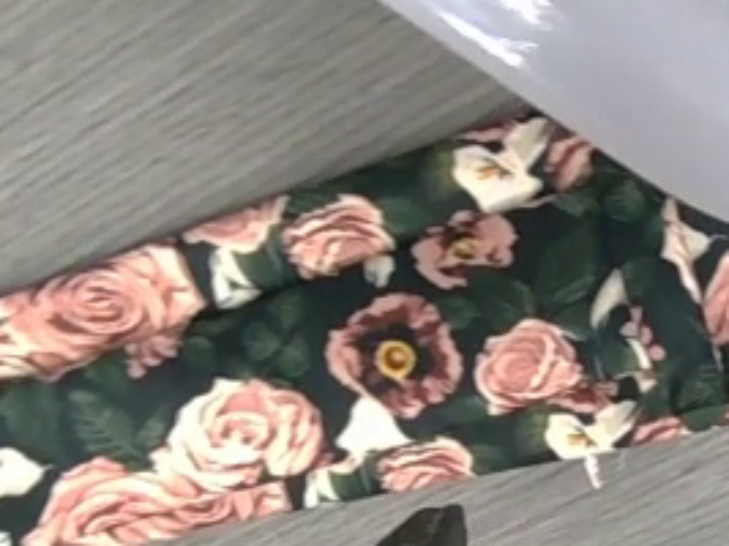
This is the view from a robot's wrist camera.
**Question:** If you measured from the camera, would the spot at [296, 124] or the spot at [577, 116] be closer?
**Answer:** spot at [577, 116]

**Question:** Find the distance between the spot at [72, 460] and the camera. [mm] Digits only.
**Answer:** 241

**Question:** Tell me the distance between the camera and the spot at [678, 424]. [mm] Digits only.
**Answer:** 211

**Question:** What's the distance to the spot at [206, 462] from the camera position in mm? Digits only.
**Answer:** 232

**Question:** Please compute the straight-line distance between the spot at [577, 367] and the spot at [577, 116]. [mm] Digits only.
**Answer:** 114

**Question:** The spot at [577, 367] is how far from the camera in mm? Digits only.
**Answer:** 210

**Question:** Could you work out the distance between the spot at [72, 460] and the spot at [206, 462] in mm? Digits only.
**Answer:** 27

